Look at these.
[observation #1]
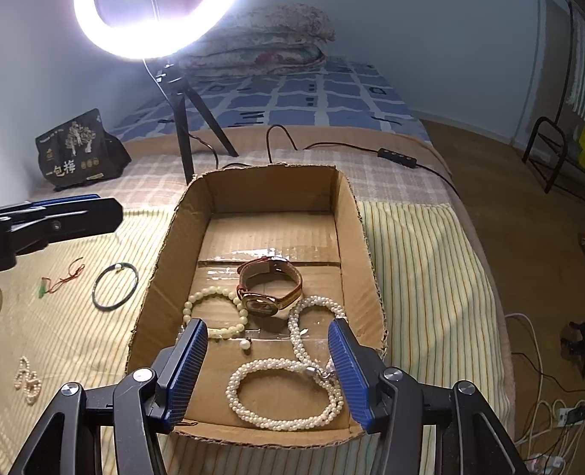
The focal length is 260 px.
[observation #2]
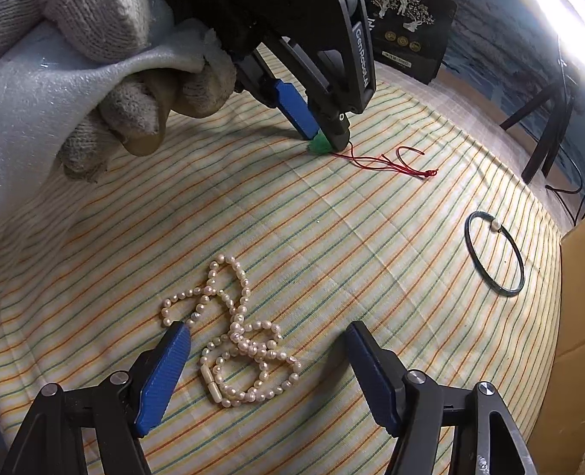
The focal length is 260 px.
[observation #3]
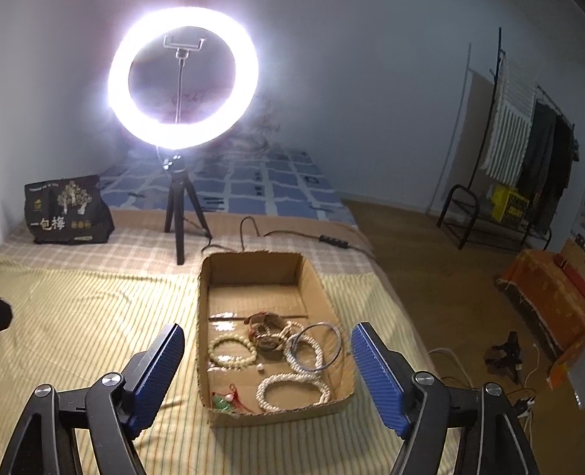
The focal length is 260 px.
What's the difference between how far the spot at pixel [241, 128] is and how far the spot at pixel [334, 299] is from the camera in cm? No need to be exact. That's about 66 cm.
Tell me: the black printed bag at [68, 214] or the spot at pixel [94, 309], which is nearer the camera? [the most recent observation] That would be the spot at pixel [94, 309].
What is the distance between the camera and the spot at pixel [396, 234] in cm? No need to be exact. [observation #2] Depth: 15 cm.
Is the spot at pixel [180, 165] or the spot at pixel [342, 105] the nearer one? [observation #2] The spot at pixel [342, 105].
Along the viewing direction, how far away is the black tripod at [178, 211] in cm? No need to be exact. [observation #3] 46 cm, roughly.
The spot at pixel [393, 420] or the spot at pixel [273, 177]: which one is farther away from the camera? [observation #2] It's the spot at pixel [273, 177].
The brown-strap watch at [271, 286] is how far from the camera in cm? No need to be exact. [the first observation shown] Around 25 cm.
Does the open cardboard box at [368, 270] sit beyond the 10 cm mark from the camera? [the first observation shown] yes
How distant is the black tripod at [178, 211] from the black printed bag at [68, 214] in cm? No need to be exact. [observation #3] Close to 28 cm.
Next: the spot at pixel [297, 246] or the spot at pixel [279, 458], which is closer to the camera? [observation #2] The spot at pixel [279, 458].
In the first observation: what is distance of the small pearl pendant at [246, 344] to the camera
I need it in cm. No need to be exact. About 21 cm from the camera.
